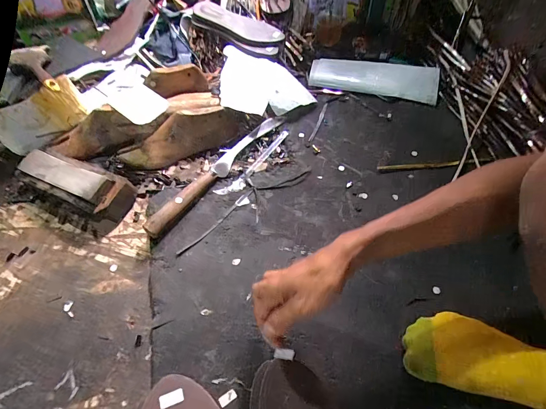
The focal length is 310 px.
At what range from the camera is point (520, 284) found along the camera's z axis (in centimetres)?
47.5

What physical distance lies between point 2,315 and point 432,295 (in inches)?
27.35

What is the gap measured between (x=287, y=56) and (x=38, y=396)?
815 mm

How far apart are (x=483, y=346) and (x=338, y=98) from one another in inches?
22.00

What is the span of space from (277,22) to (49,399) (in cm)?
97.8

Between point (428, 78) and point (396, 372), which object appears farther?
point (428, 78)

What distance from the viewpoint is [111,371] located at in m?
0.454

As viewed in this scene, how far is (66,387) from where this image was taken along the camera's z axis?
447 millimetres

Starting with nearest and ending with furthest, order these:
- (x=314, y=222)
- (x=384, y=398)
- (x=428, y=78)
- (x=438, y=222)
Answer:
(x=438, y=222), (x=384, y=398), (x=314, y=222), (x=428, y=78)

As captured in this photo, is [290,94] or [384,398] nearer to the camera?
[384,398]

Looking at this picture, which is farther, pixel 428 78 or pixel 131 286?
pixel 428 78

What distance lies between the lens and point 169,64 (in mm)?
780

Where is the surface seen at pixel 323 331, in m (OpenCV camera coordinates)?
(0.077, 0.193, 0.470)

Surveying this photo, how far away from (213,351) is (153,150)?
402mm

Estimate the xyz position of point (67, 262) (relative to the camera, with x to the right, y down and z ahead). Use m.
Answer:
(-0.359, 0.101, 0.540)

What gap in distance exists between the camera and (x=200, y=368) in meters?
0.442

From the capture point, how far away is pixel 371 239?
13.33 inches

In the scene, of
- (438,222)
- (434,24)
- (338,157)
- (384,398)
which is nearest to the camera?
(438,222)

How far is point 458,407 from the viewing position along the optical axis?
0.405 metres

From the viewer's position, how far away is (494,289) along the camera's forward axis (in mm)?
485

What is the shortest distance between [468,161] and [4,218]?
2.975ft

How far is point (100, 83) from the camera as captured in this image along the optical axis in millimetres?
790

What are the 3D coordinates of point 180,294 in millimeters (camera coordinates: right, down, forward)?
(-148, 145, 496)
